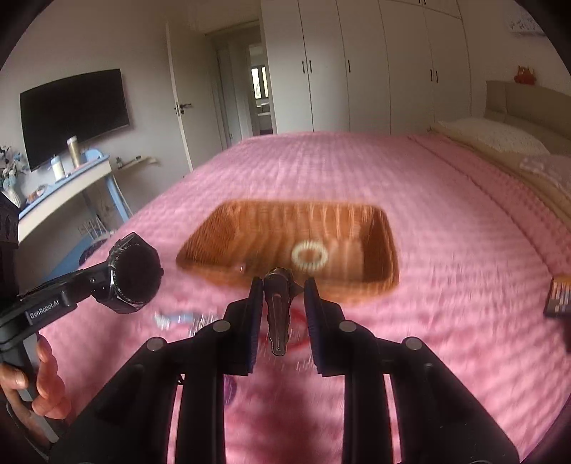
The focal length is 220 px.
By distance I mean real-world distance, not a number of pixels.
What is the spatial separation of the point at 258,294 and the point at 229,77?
418.7cm

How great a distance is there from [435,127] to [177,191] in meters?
1.57

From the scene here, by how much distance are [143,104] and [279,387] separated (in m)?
2.26

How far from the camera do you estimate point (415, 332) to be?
8.30 inches

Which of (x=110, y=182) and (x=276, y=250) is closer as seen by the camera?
(x=276, y=250)

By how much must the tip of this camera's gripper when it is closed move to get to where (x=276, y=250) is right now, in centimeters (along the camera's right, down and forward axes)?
(-1.4, -0.7, 22.8)

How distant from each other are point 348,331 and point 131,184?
2.03 m

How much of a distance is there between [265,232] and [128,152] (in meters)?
1.81

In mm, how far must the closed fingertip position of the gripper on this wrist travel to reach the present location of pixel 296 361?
131

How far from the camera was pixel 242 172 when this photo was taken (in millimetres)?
735

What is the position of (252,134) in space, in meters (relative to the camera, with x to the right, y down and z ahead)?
(-0.594, -1.802, 3.779)

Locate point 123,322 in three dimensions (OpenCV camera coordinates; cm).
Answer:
(-24.9, 14.0, 25.0)

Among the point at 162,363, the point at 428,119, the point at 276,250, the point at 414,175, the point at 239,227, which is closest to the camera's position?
the point at 162,363

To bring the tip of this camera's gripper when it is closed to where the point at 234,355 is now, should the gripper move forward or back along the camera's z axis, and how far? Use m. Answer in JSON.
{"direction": "back", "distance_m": 0.061}

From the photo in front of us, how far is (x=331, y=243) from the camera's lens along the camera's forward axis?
1.176ft

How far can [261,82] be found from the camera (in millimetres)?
3624

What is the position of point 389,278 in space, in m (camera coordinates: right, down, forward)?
(0.113, 0.051, 0.215)

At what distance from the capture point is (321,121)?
6.216 feet

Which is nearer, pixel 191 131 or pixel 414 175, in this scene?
pixel 414 175

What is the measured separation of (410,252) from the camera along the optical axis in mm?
328

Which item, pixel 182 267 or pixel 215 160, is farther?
pixel 215 160

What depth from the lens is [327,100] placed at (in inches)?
69.32

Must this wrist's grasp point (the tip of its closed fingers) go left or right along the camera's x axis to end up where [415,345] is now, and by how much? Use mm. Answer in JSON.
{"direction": "right", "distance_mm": 48}

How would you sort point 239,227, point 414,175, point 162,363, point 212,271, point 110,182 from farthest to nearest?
1. point 110,182
2. point 414,175
3. point 239,227
4. point 212,271
5. point 162,363

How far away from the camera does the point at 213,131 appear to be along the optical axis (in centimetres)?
262.8

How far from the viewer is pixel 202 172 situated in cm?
81.2

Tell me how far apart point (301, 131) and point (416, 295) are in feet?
6.66
